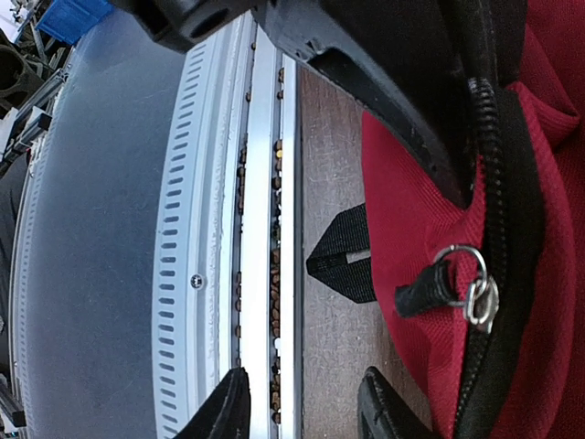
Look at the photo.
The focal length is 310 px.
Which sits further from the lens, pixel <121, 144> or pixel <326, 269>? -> pixel <121, 144>
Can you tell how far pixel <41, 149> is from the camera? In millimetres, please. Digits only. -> 433
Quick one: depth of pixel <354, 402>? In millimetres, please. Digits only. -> 161
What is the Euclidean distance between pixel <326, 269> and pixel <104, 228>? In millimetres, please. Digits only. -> 238
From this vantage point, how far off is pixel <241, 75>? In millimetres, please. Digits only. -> 254
